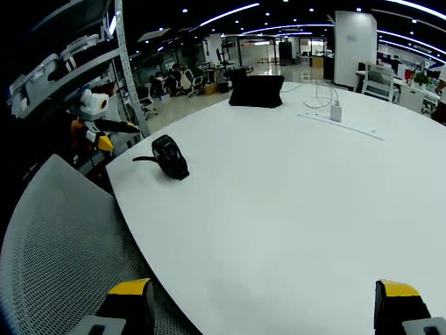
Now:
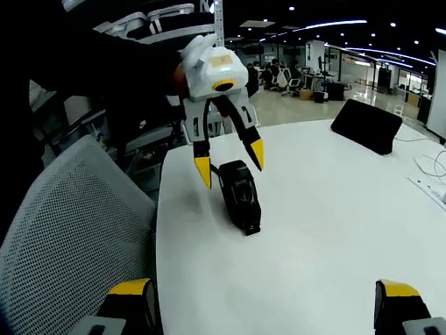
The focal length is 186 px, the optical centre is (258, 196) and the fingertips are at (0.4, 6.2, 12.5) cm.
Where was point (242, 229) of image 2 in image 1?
[178, 178]
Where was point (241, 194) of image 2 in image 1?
[169, 151]
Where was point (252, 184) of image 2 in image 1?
[175, 145]
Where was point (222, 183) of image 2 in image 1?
[155, 154]
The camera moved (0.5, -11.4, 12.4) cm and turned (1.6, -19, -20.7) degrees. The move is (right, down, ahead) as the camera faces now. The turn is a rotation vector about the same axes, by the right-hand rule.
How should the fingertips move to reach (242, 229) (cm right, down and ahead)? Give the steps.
Match in image 1: (178, 178)
Lens distortion: too large to triangulate
Depth by eye ≈ 28.2 cm
Right of the camera = (x - centre x) × depth / focal length = (242 - 258) × 28.2 / 186 = -2.4 cm
Down from the camera = (y - centre y) × depth / focal length = (229 - 196) × 28.2 / 186 = 5.0 cm
From the fingertips = (right, down, depth) - fingertips = (-2.4, 5.0, 28.2) - (0.4, 6.2, 12.5) = (-2.8, -1.2, 15.7) cm
Would the fingertips close on that exact spot? no
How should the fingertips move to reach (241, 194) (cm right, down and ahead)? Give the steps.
Match in image 1: (169, 151)
Lens distortion: too large to triangulate
Depth by eye ≈ 25.5 cm
Right of the camera = (x - centre x) × depth / focal length = (241 - 258) × 25.5 / 186 = -2.3 cm
Down from the camera = (y - centre y) × depth / focal length = (194 - 196) × 25.5 / 186 = -0.3 cm
From the fingertips = (right, down, depth) - fingertips = (-2.3, -0.3, 25.5) - (0.4, 6.2, 12.5) = (-2.7, -6.5, 13.0) cm
Would the fingertips close on that exact spot? no
